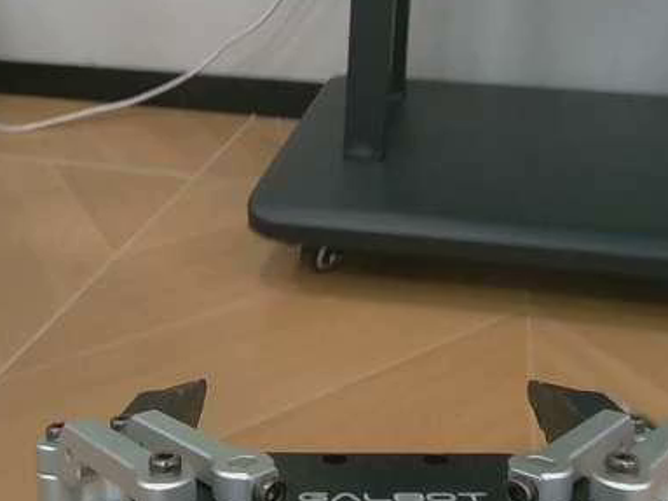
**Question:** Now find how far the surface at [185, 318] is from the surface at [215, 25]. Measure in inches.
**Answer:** Approximately 22.2 inches

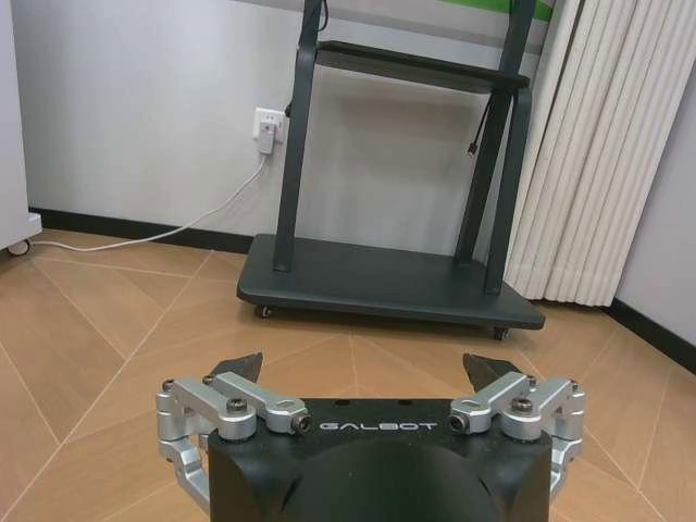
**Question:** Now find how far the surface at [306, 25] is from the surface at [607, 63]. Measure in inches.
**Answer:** Approximately 29.9 inches

